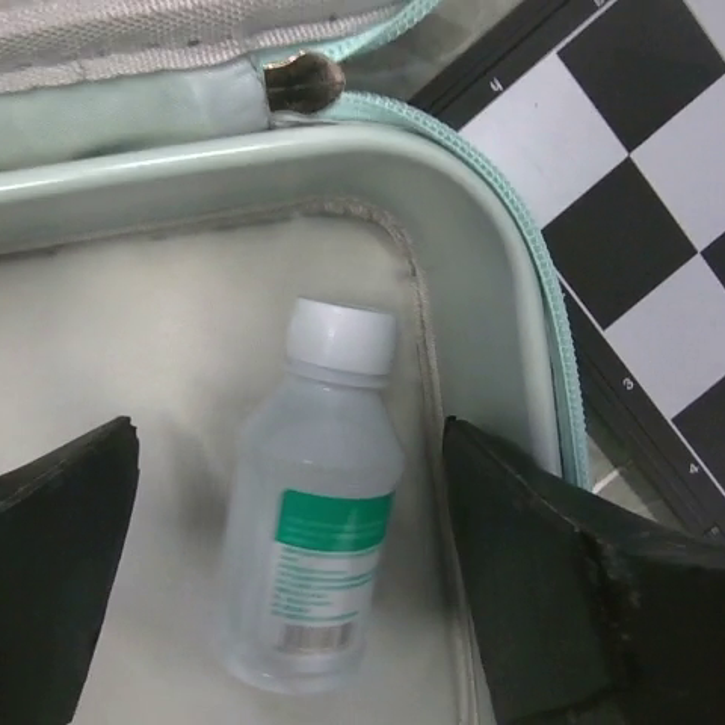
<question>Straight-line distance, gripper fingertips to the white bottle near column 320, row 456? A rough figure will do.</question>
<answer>11 millimeters, roughly.</answer>
